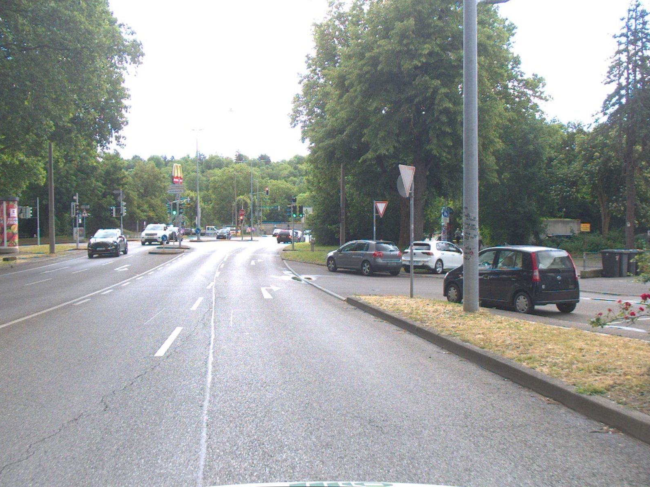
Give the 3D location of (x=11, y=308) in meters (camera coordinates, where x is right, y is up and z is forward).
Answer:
(-6.97, -1.38, 14.40)

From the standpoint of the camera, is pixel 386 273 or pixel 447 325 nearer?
pixel 447 325

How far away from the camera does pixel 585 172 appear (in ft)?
145

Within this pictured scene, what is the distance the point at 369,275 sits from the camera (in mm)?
28349

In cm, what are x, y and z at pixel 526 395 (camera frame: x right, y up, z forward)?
(212, -153, 700)

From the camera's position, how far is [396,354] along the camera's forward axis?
372 inches

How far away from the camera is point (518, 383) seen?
24.9ft

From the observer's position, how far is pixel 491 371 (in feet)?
27.2

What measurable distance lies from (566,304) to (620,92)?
32.2 meters

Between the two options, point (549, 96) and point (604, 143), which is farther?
point (549, 96)

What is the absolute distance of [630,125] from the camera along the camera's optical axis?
40.4m

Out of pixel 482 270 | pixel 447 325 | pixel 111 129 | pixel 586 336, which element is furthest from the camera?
pixel 111 129

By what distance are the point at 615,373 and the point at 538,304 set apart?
7493 millimetres

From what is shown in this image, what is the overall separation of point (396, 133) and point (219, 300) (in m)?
21.2

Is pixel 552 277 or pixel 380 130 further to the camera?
pixel 380 130

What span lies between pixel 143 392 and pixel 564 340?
596 centimetres

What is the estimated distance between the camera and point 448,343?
9.90 meters

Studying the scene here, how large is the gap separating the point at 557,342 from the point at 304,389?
155 inches

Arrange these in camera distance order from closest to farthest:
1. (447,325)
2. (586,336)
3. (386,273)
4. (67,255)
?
1. (586,336)
2. (447,325)
3. (386,273)
4. (67,255)

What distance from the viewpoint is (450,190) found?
3738 centimetres

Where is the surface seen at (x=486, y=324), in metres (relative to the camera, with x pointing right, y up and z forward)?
(2.71, -1.31, 11.14)

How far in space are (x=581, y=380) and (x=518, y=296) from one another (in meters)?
8.27

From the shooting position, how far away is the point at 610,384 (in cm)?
670
